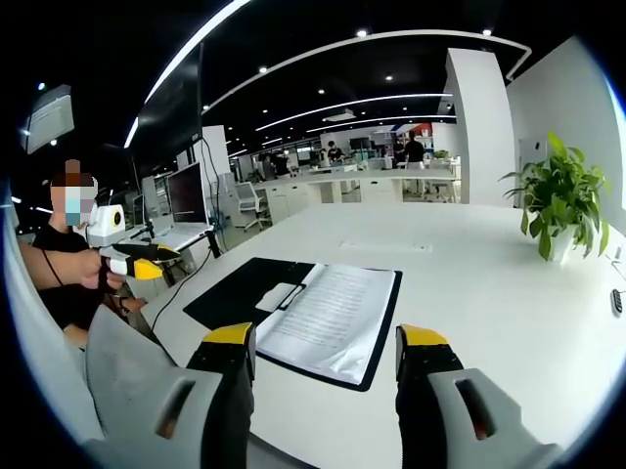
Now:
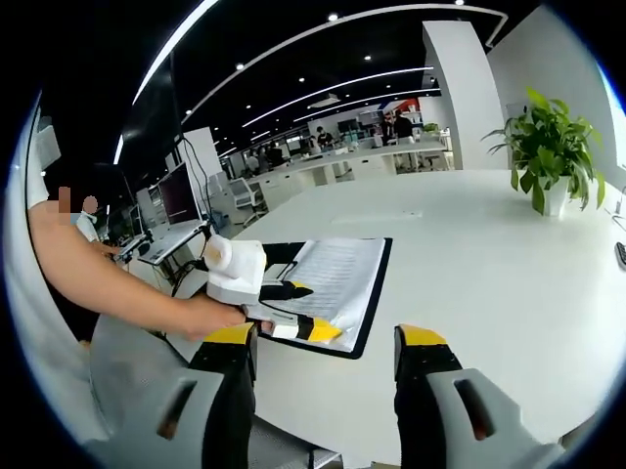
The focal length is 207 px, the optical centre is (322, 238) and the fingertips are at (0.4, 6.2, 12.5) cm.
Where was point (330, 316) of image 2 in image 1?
[339, 347]
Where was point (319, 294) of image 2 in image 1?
[328, 322]
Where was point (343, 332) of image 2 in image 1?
[351, 364]
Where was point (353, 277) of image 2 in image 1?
[363, 308]
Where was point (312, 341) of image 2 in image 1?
[319, 370]
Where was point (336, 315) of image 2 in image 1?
[346, 346]
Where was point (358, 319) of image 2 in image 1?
[367, 353]
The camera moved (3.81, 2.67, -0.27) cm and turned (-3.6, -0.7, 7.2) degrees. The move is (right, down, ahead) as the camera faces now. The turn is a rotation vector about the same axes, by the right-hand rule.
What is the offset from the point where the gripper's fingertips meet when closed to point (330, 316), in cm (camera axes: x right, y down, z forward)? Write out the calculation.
In image 1: (339, 347)
Lens distortion: too large to triangulate
Depth: about 29.8 cm
Right of the camera: about 1.2 cm
Down from the camera: about 11.7 cm
Offset = (right, down, depth) - fingertips = (1.2, 11.7, 29.8) - (0.4, 6.2, 12.5) = (0.8, 5.5, 17.3) cm
Between the fingers? no
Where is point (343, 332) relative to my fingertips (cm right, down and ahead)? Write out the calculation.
In image 1: (351, 364)
Lens distortion: too large to triangulate
Depth: about 26.4 cm
Right of the camera: about 2.9 cm
Down from the camera: about 13.0 cm
Offset = (right, down, depth) - fingertips = (2.9, 13.0, 26.4) - (0.4, 6.2, 12.5) = (2.5, 6.8, 13.9) cm
Between the fingers? no
